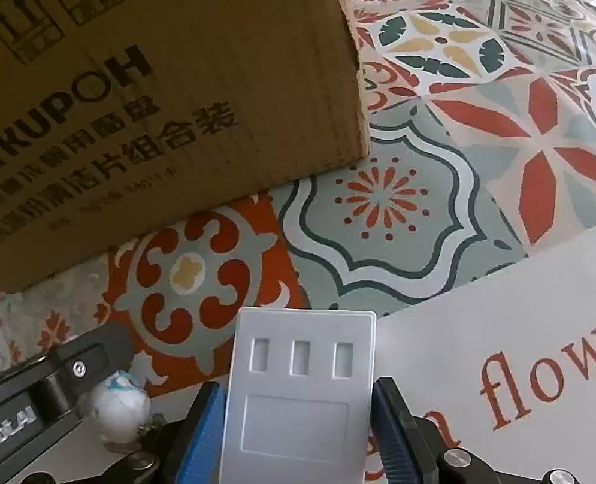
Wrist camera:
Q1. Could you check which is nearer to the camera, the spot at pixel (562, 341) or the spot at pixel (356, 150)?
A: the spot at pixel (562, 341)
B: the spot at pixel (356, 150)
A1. A

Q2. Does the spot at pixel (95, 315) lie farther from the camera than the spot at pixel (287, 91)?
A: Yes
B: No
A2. A

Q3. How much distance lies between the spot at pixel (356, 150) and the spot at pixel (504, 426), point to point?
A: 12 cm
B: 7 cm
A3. A

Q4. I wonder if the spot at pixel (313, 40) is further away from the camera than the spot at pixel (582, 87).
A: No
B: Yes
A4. A

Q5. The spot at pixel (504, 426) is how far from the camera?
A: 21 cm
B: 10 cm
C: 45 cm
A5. B

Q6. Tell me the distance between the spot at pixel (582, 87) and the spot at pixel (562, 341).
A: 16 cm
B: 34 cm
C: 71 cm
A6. A

